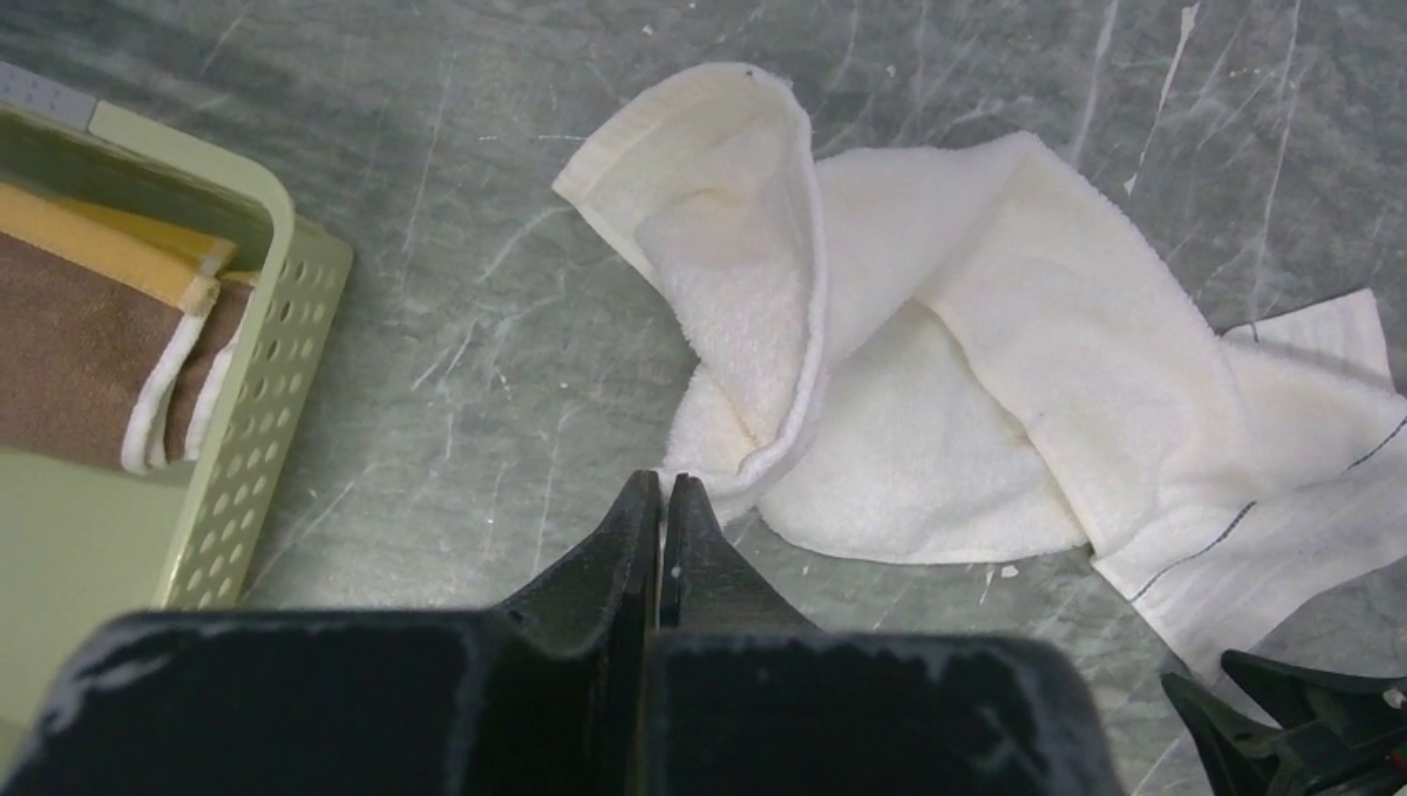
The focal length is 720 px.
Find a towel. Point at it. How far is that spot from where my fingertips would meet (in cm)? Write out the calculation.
Where the fingertips would meet: at (672, 486), depth ~ 14.9 cm
Towel: at (974, 397), depth ~ 33.5 cm
Forward = object depth - fingertip depth = 33.5 - 14.9 = 18.6 cm
Right of the fingertips ~ 13.4 cm
Down from the fingertips ~ -2.0 cm
Straight-line distance = sqrt(forward**2 + right**2 + down**2) = sqrt(18.6**2 + 13.4**2 + (-2.0)**2) = 23.0 cm
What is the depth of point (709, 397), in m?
0.275
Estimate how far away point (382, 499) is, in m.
0.316
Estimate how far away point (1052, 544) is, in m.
0.351
